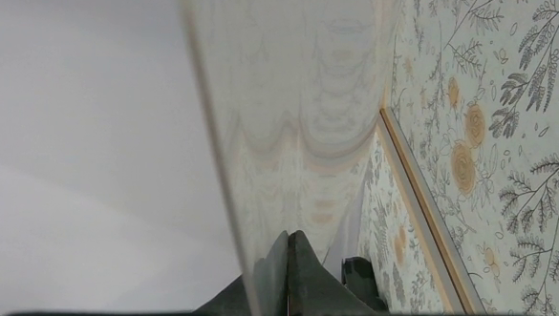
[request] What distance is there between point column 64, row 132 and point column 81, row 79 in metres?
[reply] 0.102 m
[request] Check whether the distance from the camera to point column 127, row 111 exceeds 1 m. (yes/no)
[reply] no
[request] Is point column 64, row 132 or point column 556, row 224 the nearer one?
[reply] point column 556, row 224
